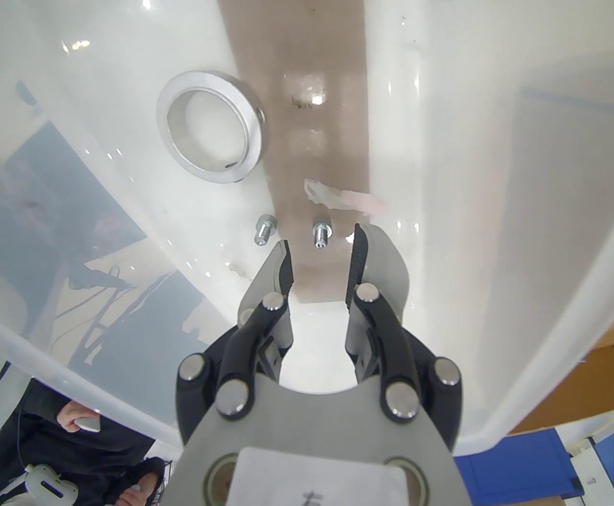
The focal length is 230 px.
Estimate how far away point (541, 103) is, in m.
0.10
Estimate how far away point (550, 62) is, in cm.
9.6
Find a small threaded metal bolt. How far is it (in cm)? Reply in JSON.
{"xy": [267, 224], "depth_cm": 14.1}
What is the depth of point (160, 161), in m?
0.13
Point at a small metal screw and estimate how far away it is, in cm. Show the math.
Pixel: (323, 231)
Edge pixels: (322, 222), (322, 247)
Size in pixels = 247 - 222 = 25 px
True size ≈ 1.6 cm
Distance = focal length × true size / size in pixels = 230 × 1.6 / 25 = 14.7 cm
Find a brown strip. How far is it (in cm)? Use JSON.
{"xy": [299, 53], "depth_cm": 9.7}
